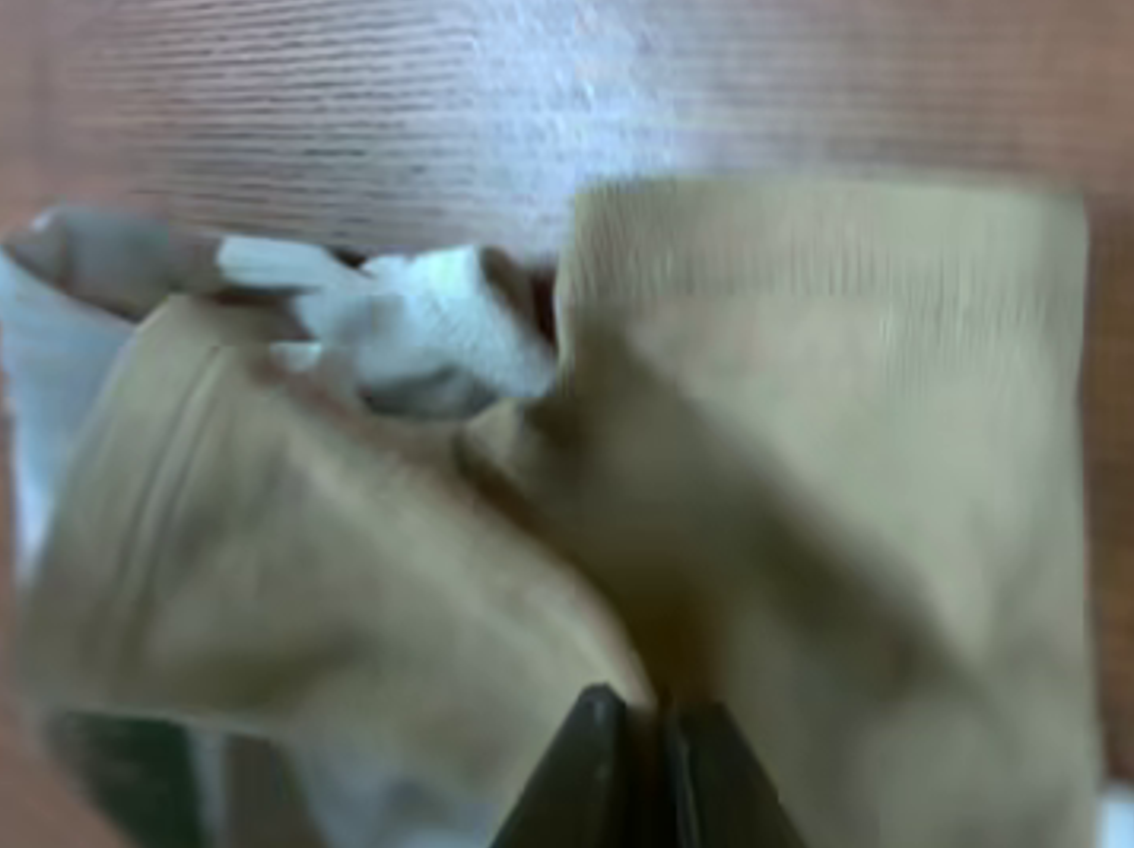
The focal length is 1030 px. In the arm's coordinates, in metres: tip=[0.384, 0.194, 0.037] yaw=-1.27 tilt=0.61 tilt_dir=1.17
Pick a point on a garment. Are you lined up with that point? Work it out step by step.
Garment: at (757, 522)
Where the gripper would land if it went straight down: (802, 627)
Error right in the picture ≈ -0.006 m
Error up in the picture ≈ 0.012 m
Picture right, in the arm's axes = (cos(yaw), sin(yaw)) = (cos(-1.27), sin(-1.27)) = (0.296, -0.955)
Picture up, in the arm's axes = (-sin(yaw), cos(yaw)) = (0.955, 0.296)
Move = error right * picture right + error up * picture up = -0.006 * (0.296, -0.955) + 0.012 * (0.955, 0.296) = (0.010, 0.009) m
Target = tip + move = (0.384, 0.194) + (0.010, 0.009) = (0.394, 0.203) m
Length of the move = sqrt(0.010^2 + 0.009^2) = 0.013 m
Lined up (within 0.02 m)? 0.013 < 0.02, so yes
